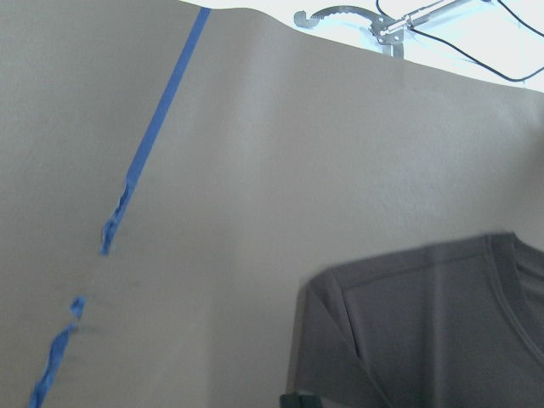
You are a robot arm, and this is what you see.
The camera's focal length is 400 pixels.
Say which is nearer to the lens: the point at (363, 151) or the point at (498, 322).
The point at (498, 322).
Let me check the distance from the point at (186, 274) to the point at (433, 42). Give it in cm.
Roughly 48.7 cm.
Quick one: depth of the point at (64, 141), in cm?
Roughly 31.1 cm.
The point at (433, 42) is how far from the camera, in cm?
Roughly 55.6 cm.
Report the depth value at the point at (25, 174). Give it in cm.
Roughly 29.5 cm.
